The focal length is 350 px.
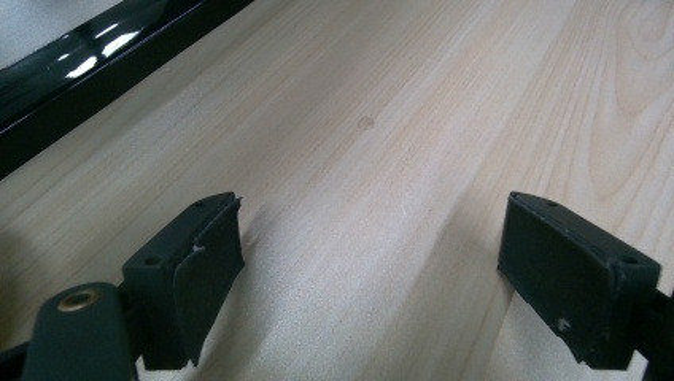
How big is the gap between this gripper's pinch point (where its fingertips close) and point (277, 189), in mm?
30

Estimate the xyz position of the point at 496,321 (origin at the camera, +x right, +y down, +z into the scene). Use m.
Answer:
(0.044, 0.036, 0.094)

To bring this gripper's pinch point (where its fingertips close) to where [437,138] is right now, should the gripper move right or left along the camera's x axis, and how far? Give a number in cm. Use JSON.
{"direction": "right", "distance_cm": 2.7}

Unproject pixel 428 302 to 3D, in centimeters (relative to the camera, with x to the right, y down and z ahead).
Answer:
(2.6, 3.1, 9.7)

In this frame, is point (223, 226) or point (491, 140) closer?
point (223, 226)

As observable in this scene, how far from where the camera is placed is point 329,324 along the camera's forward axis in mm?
94

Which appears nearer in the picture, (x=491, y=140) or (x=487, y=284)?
(x=487, y=284)

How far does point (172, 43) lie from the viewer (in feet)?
0.464

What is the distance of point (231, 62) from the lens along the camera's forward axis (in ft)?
0.471

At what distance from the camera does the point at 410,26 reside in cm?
15.6

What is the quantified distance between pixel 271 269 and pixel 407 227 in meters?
0.044

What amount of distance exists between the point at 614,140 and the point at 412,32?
90mm

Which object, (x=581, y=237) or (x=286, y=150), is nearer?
(x=581, y=237)

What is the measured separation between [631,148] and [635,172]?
0.011 metres

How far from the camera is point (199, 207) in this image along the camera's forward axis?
8.3cm

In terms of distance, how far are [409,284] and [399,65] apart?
9.1 cm

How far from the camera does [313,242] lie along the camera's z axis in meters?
0.106

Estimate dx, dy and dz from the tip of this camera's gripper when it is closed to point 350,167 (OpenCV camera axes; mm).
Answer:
(-5, -15, 5)

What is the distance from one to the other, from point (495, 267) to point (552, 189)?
3.6 centimetres

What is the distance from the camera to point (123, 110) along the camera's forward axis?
0.130m

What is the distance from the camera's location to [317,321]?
3.72 inches

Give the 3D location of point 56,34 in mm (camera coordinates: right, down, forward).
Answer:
(-123, -68, 150)

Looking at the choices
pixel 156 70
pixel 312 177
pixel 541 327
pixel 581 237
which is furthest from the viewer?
pixel 156 70

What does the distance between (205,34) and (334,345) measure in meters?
0.139

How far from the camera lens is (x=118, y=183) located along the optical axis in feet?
0.378

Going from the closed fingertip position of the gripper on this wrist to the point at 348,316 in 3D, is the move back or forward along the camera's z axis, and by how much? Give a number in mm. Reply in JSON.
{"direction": "back", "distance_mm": 18}

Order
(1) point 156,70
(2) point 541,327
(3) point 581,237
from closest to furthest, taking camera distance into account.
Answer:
(3) point 581,237
(2) point 541,327
(1) point 156,70
